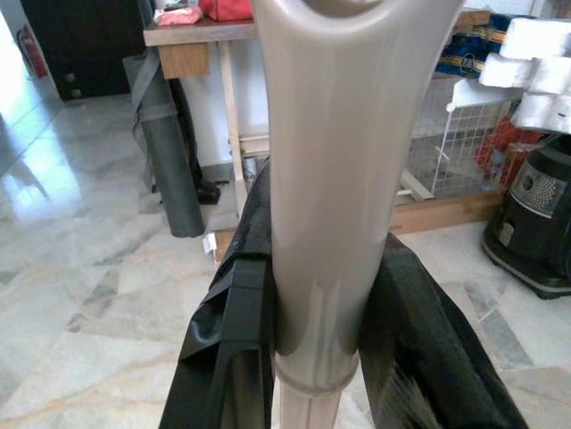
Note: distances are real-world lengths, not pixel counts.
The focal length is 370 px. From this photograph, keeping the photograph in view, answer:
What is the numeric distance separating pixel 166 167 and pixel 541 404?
1.146m

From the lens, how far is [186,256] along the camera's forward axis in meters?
1.198

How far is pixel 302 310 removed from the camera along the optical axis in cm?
7.1

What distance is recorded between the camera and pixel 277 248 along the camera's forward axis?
6.7 centimetres

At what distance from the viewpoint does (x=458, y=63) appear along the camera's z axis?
3.806 feet

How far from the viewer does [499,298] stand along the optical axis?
1021 millimetres

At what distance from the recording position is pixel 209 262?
1.171m

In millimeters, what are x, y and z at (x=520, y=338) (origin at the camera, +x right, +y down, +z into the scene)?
(582, 316, 918)

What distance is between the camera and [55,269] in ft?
3.802

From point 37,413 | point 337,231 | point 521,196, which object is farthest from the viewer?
point 521,196

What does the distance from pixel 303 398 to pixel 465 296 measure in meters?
1.071

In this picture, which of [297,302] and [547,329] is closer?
[297,302]

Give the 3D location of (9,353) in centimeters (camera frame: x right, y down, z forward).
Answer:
(-72.3, 35.7, 92.3)

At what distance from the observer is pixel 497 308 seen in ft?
3.245

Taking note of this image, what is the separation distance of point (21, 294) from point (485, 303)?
135.2cm

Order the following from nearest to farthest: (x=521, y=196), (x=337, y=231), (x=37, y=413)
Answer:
(x=337, y=231), (x=37, y=413), (x=521, y=196)

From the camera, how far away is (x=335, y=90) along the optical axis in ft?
0.187

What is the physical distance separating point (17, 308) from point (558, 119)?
5.189ft

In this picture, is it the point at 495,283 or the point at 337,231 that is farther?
the point at 495,283

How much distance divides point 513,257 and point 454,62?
64.3cm

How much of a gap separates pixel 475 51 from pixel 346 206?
4.153ft

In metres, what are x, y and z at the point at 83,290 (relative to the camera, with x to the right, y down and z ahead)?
(-0.625, 0.231, 1.080)

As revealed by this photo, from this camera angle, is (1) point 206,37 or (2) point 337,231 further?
(1) point 206,37
